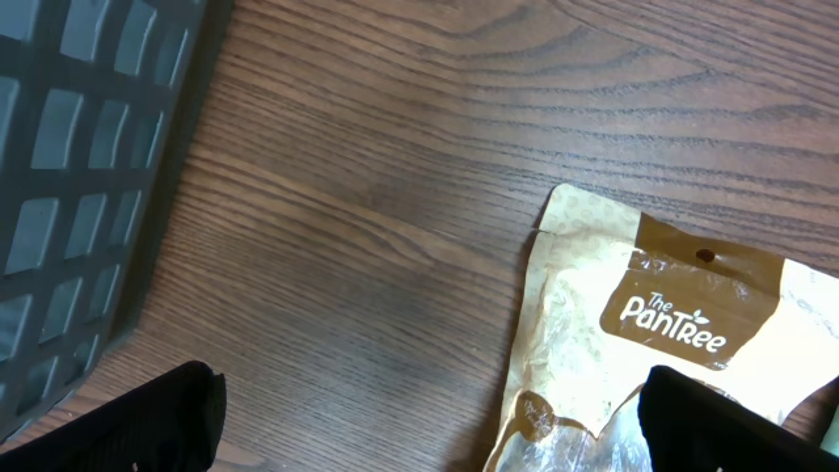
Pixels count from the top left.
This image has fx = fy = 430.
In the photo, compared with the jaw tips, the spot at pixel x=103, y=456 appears lower.
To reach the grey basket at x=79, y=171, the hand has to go left.
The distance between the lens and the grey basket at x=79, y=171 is 15.2 cm.
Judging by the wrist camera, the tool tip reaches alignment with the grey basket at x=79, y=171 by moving up.
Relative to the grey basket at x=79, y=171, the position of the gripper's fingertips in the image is lower.
